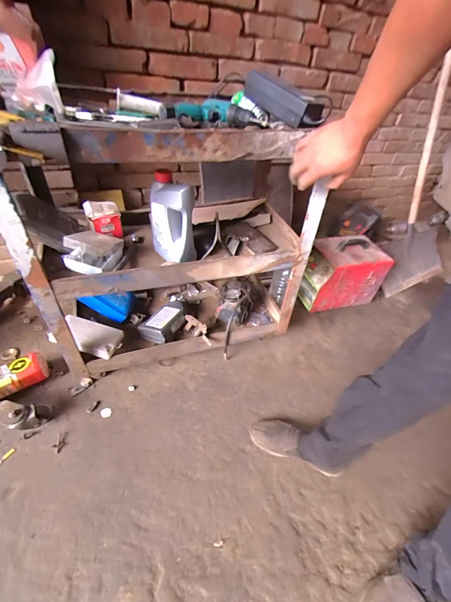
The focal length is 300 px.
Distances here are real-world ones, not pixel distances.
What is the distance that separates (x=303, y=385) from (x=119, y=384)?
0.619 metres

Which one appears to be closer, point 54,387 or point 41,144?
point 41,144

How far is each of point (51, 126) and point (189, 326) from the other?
26.82 inches

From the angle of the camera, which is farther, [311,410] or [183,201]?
[311,410]

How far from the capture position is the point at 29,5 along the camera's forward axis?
57.8cm

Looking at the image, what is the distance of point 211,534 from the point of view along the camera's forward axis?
719 millimetres

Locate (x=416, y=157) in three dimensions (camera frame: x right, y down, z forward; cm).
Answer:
(110.5, -82.9, 174.7)

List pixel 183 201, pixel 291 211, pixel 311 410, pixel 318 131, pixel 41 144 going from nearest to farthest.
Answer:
pixel 41 144
pixel 318 131
pixel 183 201
pixel 311 410
pixel 291 211

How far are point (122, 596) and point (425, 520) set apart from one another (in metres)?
0.767

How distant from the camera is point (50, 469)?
752 millimetres

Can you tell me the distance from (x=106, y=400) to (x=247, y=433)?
17.09 inches

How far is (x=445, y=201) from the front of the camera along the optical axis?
2.075 metres

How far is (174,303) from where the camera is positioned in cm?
106.8

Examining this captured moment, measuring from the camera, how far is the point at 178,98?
2.503 ft

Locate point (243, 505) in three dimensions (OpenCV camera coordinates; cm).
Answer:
(4.7, 52.4, 77.2)

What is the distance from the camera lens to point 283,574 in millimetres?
683

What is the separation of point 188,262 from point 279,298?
0.510 metres

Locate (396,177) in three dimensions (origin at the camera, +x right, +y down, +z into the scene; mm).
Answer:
(1023, -734, 1797)

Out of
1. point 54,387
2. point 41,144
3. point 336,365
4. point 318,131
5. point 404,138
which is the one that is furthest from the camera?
point 404,138

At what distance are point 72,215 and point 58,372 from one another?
476 millimetres

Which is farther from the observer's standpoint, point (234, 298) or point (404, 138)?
point (404, 138)

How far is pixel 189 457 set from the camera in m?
0.834

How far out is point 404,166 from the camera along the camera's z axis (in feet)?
5.781
